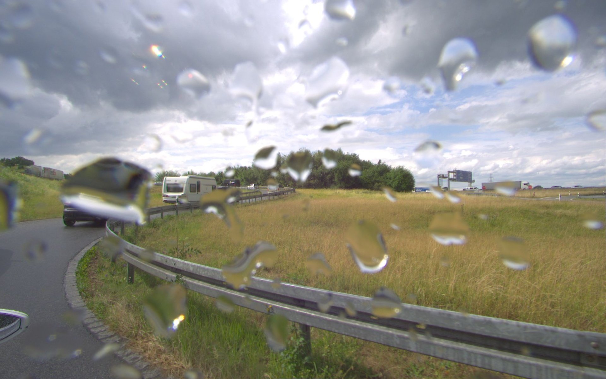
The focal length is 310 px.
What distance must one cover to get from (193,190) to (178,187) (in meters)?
1.22

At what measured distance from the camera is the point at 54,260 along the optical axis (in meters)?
7.30

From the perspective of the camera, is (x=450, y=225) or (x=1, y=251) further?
(x=450, y=225)

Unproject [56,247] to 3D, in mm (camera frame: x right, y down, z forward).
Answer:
(-6933, 1404, 8713)

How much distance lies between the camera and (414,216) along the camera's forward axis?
23034 millimetres

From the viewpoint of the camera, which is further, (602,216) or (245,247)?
(602,216)

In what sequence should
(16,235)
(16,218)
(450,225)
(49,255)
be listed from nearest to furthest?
1. (49,255)
2. (16,235)
3. (16,218)
4. (450,225)

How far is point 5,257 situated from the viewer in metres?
7.30

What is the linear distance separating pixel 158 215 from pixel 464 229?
17.4m

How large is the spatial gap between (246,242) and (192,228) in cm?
442

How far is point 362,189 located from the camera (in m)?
72.3

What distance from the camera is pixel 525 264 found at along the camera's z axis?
7.86m

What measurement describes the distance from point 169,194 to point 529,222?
25.8 meters

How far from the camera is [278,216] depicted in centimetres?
2026

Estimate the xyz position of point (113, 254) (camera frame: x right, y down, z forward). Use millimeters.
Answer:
(-4156, 1238, 6789)

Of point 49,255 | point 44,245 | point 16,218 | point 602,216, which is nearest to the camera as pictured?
point 49,255

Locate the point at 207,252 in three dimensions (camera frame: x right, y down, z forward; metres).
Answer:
(-2.70, 1.55, 8.71)

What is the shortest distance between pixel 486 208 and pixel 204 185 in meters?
24.4

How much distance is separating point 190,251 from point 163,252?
2.57ft

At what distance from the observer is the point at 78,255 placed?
768 centimetres

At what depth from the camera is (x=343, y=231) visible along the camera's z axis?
1583cm

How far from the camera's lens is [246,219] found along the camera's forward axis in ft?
59.5

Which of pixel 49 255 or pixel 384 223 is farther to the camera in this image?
pixel 384 223
